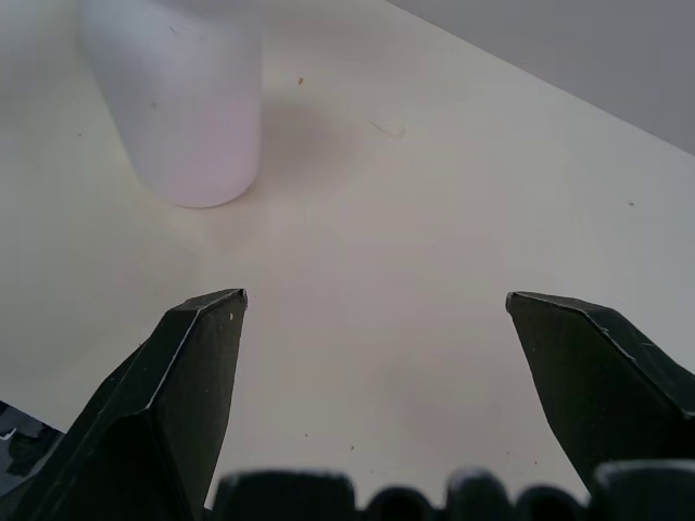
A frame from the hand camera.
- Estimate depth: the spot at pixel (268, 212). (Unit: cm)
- 28.0 centimetres
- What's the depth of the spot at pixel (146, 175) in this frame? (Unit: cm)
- 22.8 centimetres
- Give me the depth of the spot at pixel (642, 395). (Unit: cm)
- 6.2 centimetres
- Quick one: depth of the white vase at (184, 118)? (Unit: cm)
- 18.5 centimetres
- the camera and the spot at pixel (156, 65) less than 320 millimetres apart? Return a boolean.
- true
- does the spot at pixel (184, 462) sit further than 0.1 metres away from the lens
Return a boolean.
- false
